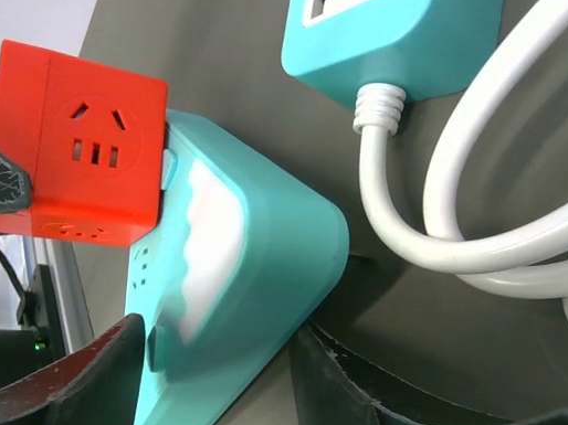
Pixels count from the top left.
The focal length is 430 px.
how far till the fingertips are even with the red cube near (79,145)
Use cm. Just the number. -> 5.1
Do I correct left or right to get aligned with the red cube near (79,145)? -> left
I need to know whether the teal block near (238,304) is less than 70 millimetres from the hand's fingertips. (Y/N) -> Y
